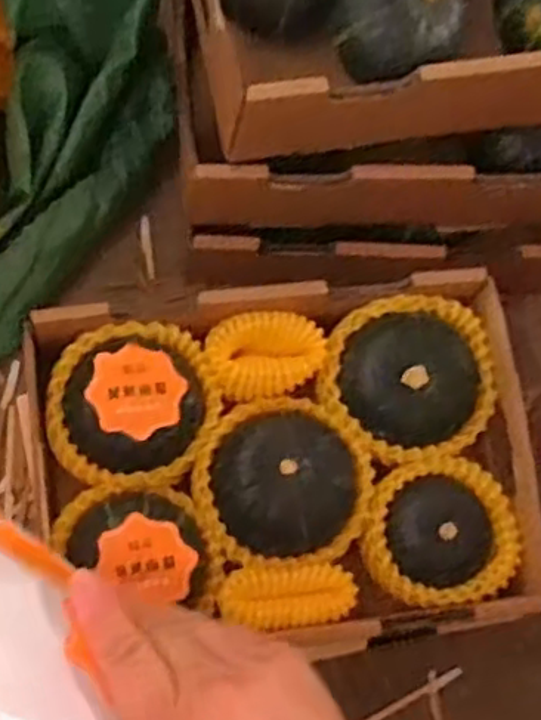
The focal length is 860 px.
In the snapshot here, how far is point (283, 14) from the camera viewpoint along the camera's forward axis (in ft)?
1.962

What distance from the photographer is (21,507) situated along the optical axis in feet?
2.090

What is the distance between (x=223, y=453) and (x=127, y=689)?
0.878ft

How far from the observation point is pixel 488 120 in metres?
0.601

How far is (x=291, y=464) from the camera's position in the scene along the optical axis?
53.6cm

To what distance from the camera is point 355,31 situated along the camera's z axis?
0.599m

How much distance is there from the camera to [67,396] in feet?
1.775

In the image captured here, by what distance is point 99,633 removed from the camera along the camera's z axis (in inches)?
11.80

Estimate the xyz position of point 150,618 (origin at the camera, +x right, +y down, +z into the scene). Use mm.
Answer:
(-45, 98, 311)

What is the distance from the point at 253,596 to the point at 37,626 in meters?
0.238

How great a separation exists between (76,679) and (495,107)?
458 mm

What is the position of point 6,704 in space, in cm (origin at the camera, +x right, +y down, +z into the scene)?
(-8.7, 11.3, 26.2)

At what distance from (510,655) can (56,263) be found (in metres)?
0.462

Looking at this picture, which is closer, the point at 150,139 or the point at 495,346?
the point at 495,346

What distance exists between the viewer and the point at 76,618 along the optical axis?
0.998 ft

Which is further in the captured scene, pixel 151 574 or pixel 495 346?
pixel 495 346

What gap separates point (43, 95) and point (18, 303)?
0.152m

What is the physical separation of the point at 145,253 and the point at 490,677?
0.435 m

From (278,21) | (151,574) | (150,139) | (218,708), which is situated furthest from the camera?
(150,139)

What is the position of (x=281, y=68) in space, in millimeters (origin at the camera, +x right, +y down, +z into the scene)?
(3, -189, 615)

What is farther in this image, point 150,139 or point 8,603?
point 150,139

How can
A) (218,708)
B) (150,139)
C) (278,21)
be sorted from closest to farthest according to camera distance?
(218,708), (278,21), (150,139)

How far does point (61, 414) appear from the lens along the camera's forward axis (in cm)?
53.8
